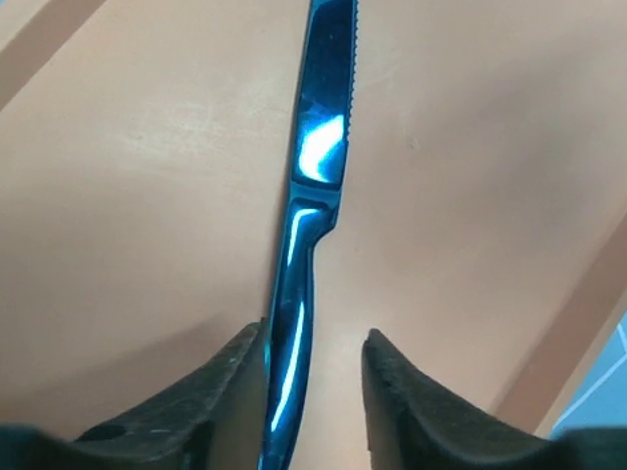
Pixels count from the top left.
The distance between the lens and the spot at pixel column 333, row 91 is 7.1 inches.
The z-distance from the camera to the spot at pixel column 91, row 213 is 6.3 inches.
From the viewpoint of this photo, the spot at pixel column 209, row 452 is 3.0 inches away.
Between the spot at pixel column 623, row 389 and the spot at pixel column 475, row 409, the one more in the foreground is the spot at pixel column 475, row 409.
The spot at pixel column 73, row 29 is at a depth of 6.2 inches.
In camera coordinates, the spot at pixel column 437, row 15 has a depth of 8.0 inches.
